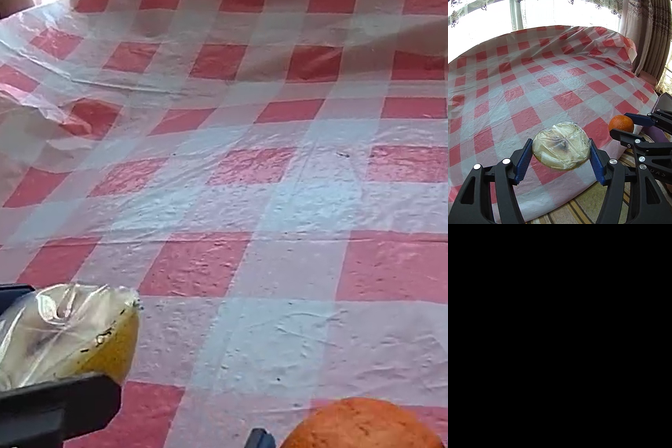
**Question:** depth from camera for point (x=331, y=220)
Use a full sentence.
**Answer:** Along the camera's viewing axis, point (x=331, y=220) is 277 mm out.

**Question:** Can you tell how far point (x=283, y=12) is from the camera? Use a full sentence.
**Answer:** The camera sees point (x=283, y=12) at a depth of 556 mm.

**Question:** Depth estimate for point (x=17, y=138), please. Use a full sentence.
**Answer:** The distance from the camera to point (x=17, y=138) is 483 mm.

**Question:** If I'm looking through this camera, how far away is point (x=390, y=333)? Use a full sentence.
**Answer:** Along the camera's viewing axis, point (x=390, y=333) is 195 mm out.

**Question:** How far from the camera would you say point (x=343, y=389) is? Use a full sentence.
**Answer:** By my estimate, point (x=343, y=389) is 179 mm from the camera.

